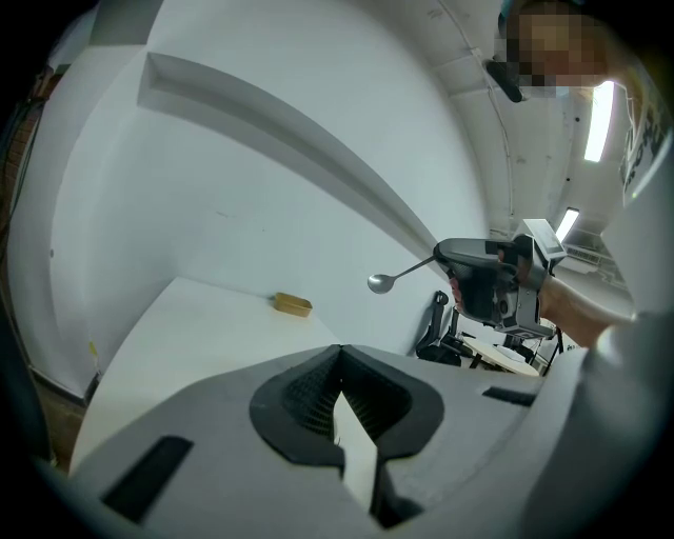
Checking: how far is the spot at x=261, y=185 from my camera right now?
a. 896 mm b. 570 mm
b.
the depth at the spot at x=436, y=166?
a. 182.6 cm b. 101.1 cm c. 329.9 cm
b.
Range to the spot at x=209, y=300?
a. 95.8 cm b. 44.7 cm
b.
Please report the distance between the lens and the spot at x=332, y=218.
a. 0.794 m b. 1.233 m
a.
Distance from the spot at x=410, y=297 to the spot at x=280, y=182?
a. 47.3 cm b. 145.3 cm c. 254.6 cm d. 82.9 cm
b.
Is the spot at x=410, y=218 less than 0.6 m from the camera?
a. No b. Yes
a.
